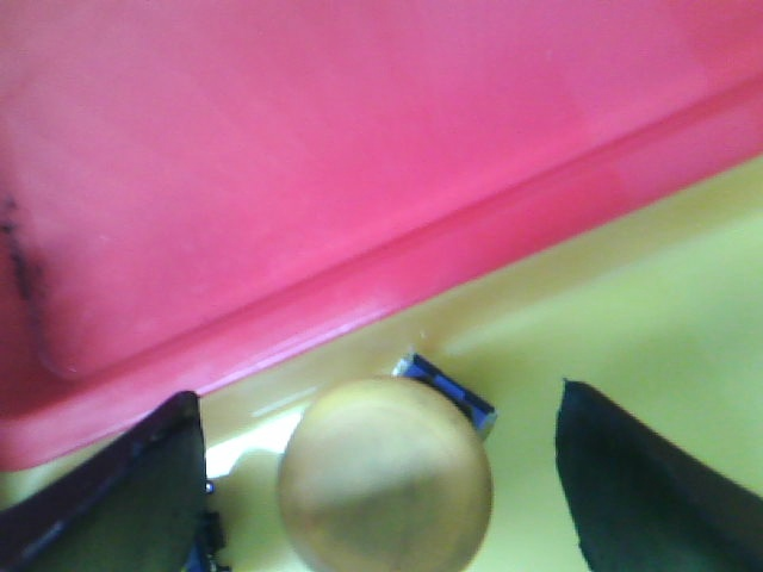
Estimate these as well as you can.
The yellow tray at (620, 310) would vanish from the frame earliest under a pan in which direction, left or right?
Left.

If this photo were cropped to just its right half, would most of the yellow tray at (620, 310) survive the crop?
Yes.

